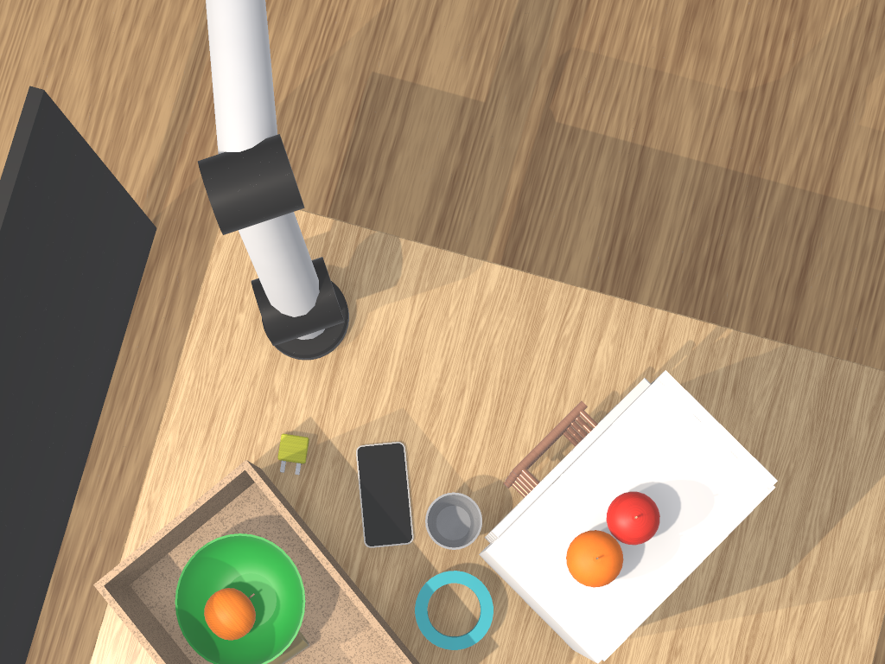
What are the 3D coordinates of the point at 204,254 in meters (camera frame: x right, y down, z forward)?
(-0.437, -0.142, 3.578)

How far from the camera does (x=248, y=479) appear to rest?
107.35 inches

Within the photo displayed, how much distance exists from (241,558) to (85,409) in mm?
752

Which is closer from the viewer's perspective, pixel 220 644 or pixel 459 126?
pixel 220 644

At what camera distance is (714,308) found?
3566 millimetres

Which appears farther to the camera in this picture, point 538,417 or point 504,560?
point 538,417

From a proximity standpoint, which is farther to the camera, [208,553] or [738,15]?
[738,15]

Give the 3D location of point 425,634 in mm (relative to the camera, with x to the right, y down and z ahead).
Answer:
(-24, 425, 2746)

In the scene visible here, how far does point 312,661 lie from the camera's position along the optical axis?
278.5 centimetres

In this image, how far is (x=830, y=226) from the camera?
3.586 metres

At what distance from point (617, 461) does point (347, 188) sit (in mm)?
1340

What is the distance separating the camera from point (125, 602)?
265.0 centimetres

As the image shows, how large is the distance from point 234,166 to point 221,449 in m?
0.638

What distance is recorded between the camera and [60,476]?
333.9 cm

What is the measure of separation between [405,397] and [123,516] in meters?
0.892

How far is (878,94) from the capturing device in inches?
142.38

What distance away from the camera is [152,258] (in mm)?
3577
